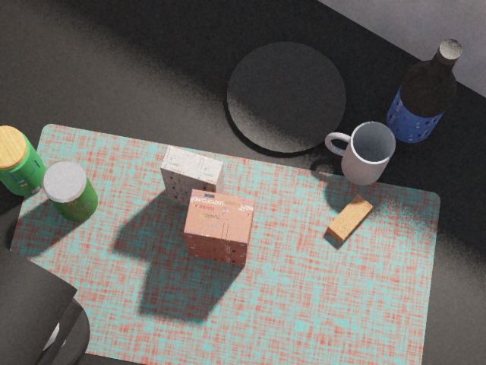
Query: Please identify which of the box at pixel (219, 226) and the spot at (339, 78) is nearest the camera.
Result: the box at pixel (219, 226)
Query: From the viewpoint of this shot, is the bottle at pixel (424, 97) under 2.9 m away? Return a boolean.
Result: true
Query: How far away does the spot at (372, 179) sit from the point where this was shot?
Result: 1.33 m
Query: Tell me the distance from the viewpoint to the spot at (302, 81).
Result: 1.40 m
Query: Along the viewing direction, how far away is the spot at (83, 350)?
Result: 1.25 m
Query: distance from camera to the spot at (244, 75)?
Result: 1.40 m
